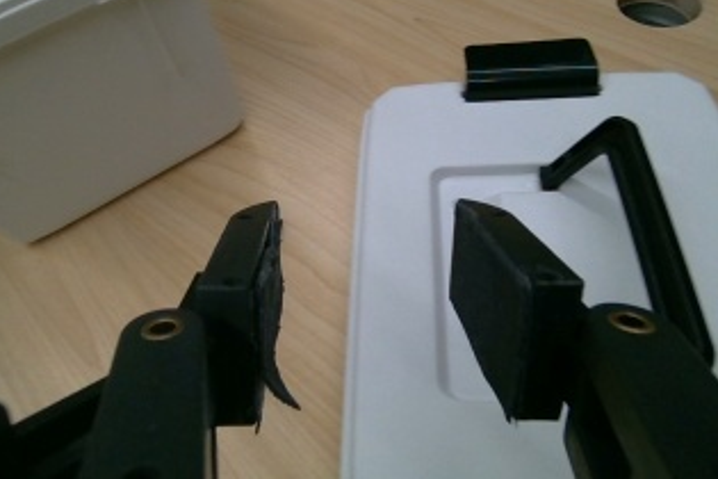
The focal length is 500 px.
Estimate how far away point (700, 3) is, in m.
0.32
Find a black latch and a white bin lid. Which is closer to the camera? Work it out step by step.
Black latch: pixel (532, 69), depth ≈ 25.6 cm
White bin lid: pixel (550, 215), depth ≈ 22.6 cm
Comparison: 22.6 < 25.6
Closer: white bin lid
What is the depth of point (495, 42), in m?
0.33
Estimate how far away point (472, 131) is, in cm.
25.5
